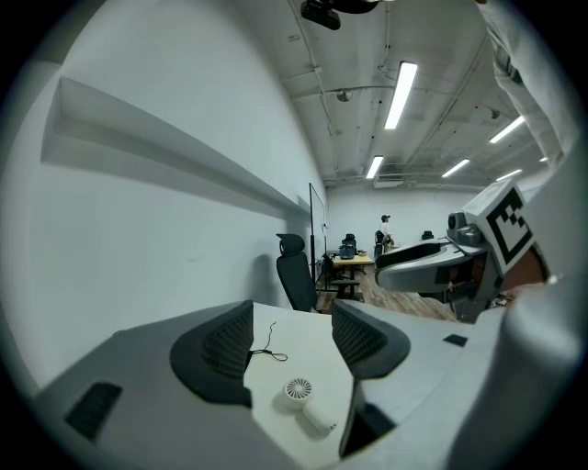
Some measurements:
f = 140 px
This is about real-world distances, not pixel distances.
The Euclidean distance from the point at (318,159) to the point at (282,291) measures 11 feet.
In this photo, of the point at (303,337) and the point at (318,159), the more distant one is the point at (318,159).
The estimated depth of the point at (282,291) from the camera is 4 feet.
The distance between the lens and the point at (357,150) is 10 feet.
